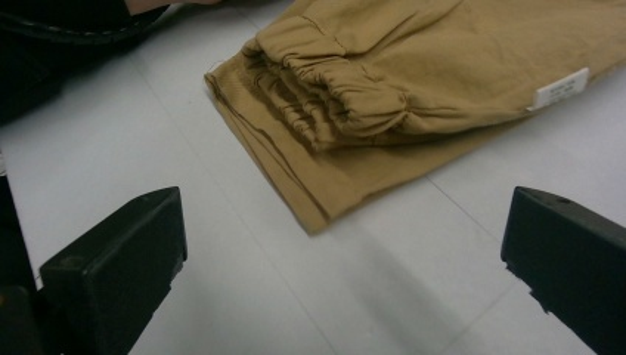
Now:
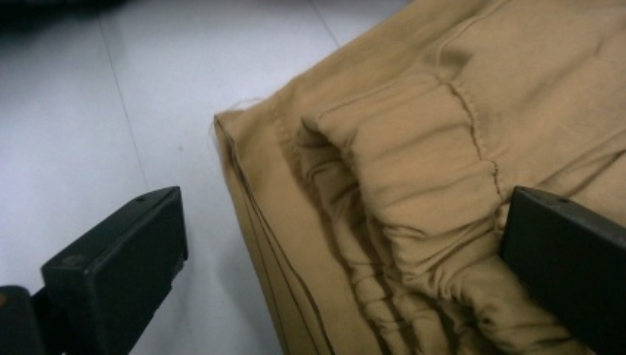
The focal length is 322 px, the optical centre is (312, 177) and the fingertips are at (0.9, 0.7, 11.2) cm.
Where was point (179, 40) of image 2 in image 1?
[177, 53]
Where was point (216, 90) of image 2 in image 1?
[202, 69]
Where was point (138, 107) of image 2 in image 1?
[161, 89]
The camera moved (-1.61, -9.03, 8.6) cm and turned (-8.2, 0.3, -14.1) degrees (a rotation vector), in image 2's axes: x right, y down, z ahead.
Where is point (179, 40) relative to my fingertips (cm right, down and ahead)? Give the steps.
Match in image 1: (177, 53)
Lens distortion: small
With the camera's turn undone = (177, 53) rotated by (8.2, -0.3, 14.1) degrees = (207, -36)
Parallax in y = -36 − 40 = -76 px
Pixels from centre = -36 − 177 = -213 px
Depth = (focal length × move down − pixels from centre × move ahead) ÷ parallax = (322 × (-9.03) − (-213) × 8.6) ÷ (-76) = (-2907.66 − (-1831.8)) ÷ (-76) = -1075.86 ÷ (-76) = 14.2 cm
Right of the camera = (x − centre x) × depth ÷ focal length = (179 − 312) × 14.2 ÷ 322 = -5.9 cm
Down from the camera = (y − centre y) × depth ÷ focal length = (40 − 177) × 14.2 ÷ 322 = -6.0 cm
Offset = (right, down, depth) − fingertips = (-5.9, -6.0, 14.2) − (0.9, 0.7, 11.2) = (-6.8, -6.7, 3.0) cm
Between the fingers? no
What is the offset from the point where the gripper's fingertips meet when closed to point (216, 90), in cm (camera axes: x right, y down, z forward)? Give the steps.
Match in image 1: (202, 69)
Lens distortion: small
With the camera's turn undone = (202, 69) rotated by (8.2, -0.3, 14.1) degrees = (230, -11)
Parallax in y = -11 − 90 = -101 px
Pixels from centre = -11 − 177 = -188 px
Depth = (focal length × move down − pixels from centre × move ahead) ÷ parallax = (322 × (-9.03) − (-188) × 8.6) ÷ (-101) = (-2907.66 − (-1616.8)) ÷ (-101) = -1290.86 ÷ (-101) = 12.8 cm
Right of the camera = (x − centre x) × depth ÷ focal length = (216 − 312) × 12.8 ÷ 322 = -3.8 cm
Down from the camera = (y − centre y) × depth ÷ focal length = (90 − 177) × 12.8 ÷ 322 = -3.5 cm
Offset = (right, down, depth) − fingertips = (-3.8, -3.5, 12.8) − (0.9, 0.7, 11.2) = (-4.7, -4.2, 1.6) cm
Between the fingers? no
